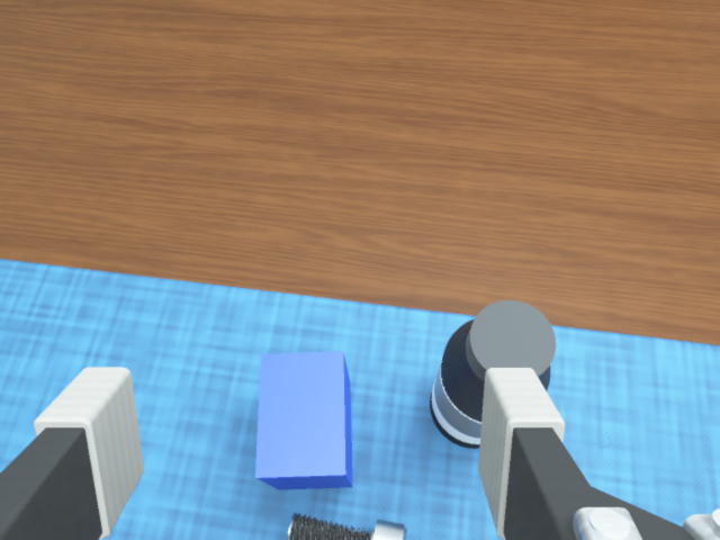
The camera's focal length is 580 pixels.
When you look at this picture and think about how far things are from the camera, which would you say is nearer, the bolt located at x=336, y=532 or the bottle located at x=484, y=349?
The bottle
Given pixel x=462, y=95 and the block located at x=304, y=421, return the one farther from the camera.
Pixel x=462, y=95
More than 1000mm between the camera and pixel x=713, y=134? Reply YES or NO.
YES
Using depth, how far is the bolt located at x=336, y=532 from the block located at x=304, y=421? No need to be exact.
59mm
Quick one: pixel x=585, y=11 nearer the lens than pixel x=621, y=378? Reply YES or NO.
NO
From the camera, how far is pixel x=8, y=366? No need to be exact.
324mm
